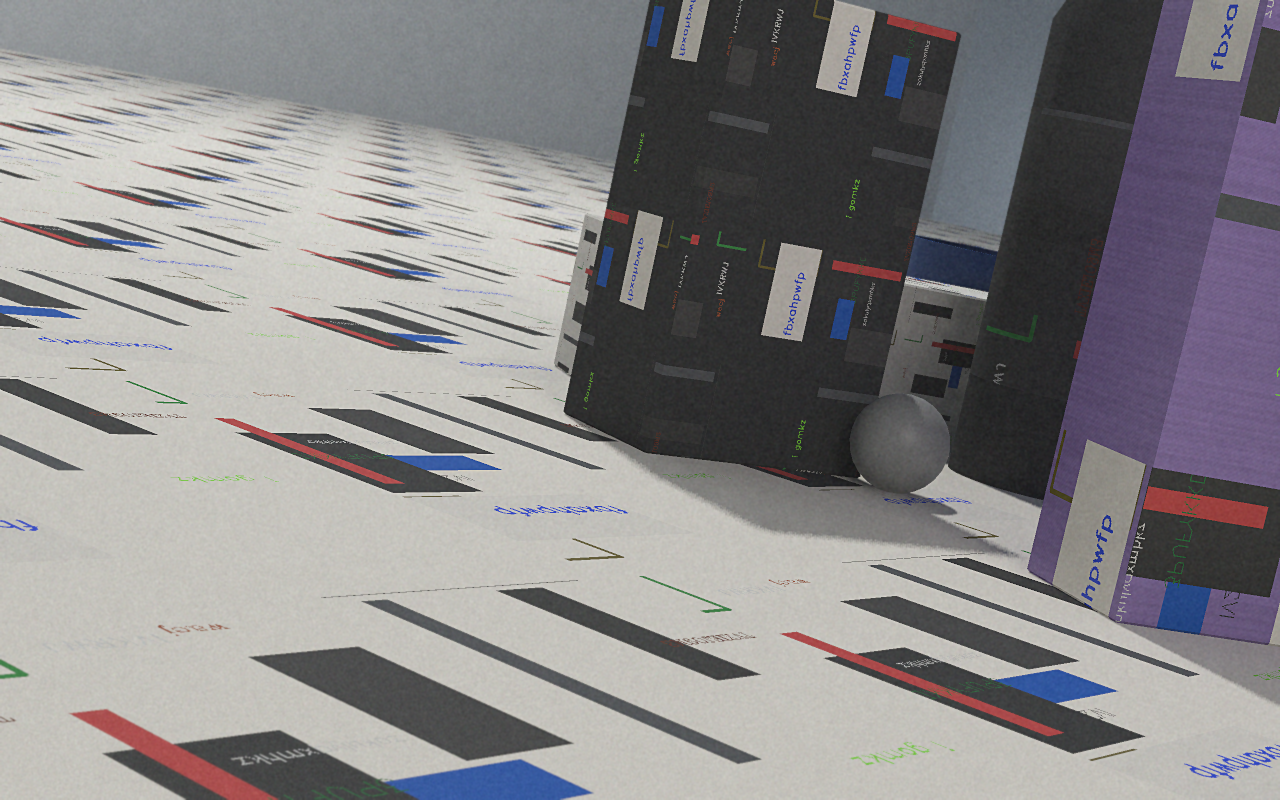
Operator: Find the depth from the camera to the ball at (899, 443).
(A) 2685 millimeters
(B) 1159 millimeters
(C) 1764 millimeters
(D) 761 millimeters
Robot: (D)
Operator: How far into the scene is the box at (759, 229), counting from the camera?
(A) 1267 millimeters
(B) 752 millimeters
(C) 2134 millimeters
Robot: (B)
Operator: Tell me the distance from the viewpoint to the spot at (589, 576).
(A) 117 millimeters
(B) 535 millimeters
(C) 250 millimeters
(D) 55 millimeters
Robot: (B)
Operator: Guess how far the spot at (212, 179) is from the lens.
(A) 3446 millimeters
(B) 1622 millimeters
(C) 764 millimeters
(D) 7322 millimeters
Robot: (B)
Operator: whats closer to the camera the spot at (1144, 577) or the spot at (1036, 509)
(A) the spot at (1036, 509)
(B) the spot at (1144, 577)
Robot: (B)
